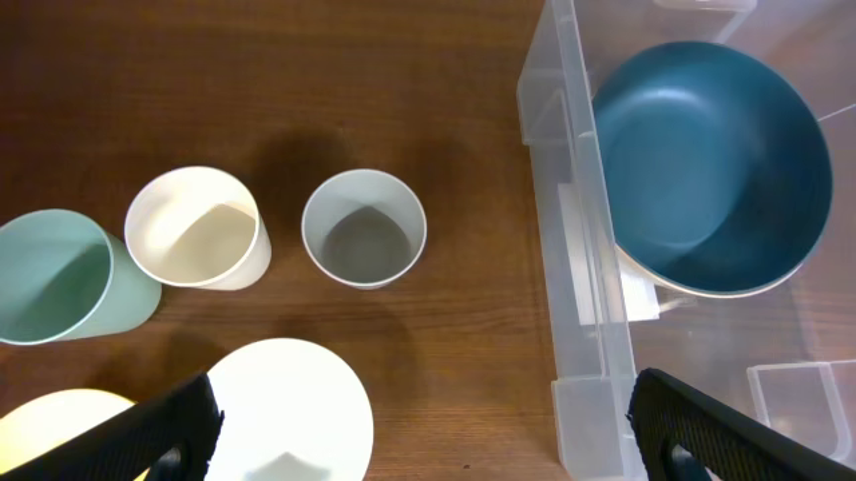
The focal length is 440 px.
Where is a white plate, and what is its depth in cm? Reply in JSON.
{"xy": [289, 393], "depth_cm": 31.0}
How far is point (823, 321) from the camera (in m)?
0.38
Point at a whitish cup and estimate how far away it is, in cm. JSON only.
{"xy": [197, 241], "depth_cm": 32.6}
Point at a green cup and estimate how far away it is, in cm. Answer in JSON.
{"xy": [78, 293], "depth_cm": 31.0}
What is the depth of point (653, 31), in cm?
36.2
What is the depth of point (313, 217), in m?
0.29
